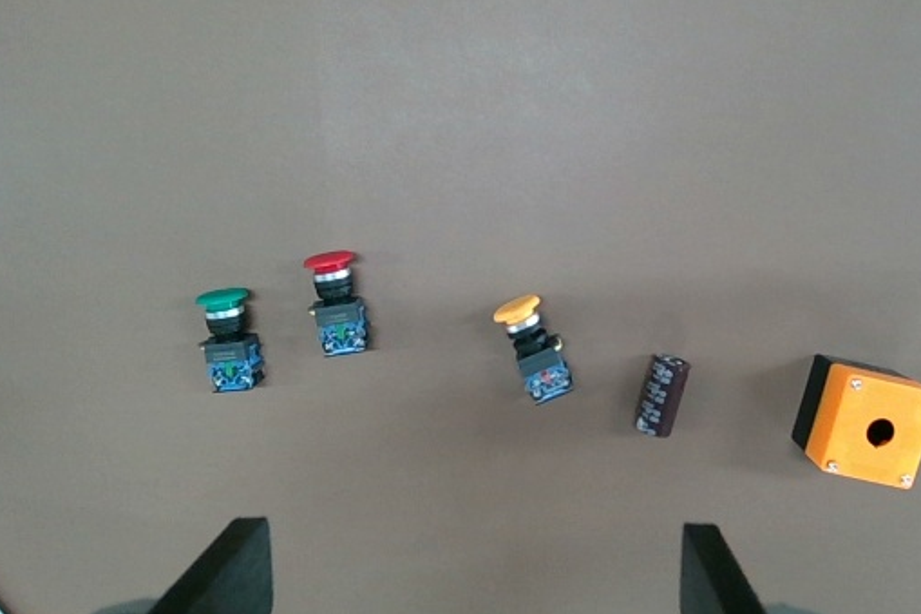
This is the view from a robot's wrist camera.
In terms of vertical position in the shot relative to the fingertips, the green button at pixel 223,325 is further up.
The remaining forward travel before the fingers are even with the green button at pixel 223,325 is 382 millimetres.
